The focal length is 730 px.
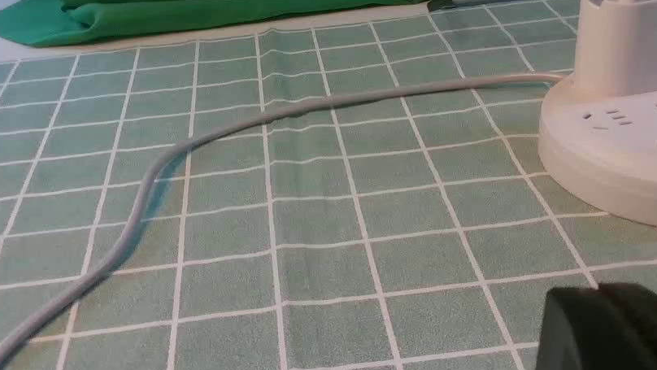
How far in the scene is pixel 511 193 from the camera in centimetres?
40.5

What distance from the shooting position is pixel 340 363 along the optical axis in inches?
12.49

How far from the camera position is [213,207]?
415 mm

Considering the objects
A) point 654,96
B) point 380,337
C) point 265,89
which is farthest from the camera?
point 265,89

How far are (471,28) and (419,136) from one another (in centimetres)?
16.4

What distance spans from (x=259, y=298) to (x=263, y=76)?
0.236m

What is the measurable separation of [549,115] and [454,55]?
0.471 feet

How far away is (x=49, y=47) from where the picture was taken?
62.5cm

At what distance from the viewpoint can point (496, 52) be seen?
546mm

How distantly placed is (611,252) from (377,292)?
0.116 metres

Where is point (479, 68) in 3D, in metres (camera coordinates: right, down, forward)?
(0.108, -0.084, 0.526)

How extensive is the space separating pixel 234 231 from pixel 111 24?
31.2 cm

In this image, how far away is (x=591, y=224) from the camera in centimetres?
37.9

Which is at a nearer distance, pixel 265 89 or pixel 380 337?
pixel 380 337

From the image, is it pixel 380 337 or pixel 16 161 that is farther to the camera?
pixel 16 161

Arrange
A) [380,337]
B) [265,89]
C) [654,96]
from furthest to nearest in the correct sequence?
[265,89] → [654,96] → [380,337]

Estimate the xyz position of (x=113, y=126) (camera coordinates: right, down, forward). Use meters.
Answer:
(-0.148, -0.040, 0.502)

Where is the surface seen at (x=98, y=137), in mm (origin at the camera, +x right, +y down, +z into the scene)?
(-154, -32, 491)

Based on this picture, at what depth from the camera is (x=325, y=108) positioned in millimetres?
498

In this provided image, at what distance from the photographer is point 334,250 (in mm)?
377

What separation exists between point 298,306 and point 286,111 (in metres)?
0.184

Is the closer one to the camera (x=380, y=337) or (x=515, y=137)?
(x=380, y=337)

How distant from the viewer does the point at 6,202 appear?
436 mm
